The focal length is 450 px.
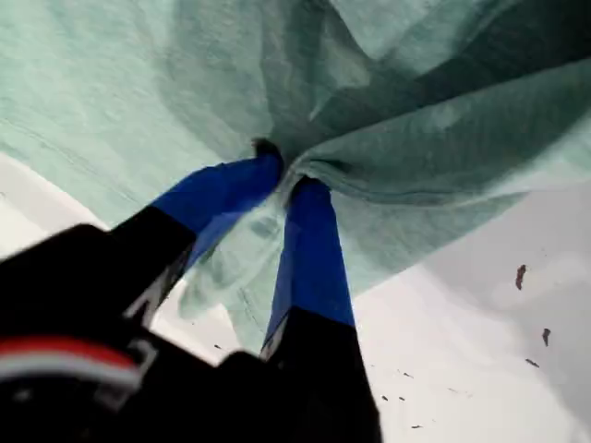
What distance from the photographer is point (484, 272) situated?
17.0 cm

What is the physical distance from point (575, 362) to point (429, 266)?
0.071m

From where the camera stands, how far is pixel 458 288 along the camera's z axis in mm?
179

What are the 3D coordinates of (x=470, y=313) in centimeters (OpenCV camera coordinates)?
(7.2, 3.7, 18.5)

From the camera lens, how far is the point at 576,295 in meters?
0.161

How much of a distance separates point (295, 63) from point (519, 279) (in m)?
0.110

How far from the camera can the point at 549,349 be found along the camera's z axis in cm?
18.3

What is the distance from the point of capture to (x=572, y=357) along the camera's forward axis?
181 millimetres

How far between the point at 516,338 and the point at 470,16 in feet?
0.433

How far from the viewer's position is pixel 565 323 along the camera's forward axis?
6.73 inches

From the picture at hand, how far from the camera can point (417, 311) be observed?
7.68 inches

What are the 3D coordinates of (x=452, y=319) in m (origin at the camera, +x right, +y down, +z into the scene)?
(0.067, 0.041, 0.192)

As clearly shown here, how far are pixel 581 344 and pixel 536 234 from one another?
0.190 ft

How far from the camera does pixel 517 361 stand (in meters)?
0.194

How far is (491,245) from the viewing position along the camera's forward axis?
16.0cm

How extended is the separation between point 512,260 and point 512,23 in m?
0.084

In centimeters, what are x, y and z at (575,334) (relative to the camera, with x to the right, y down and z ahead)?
(10.7, 4.3, 17.3)
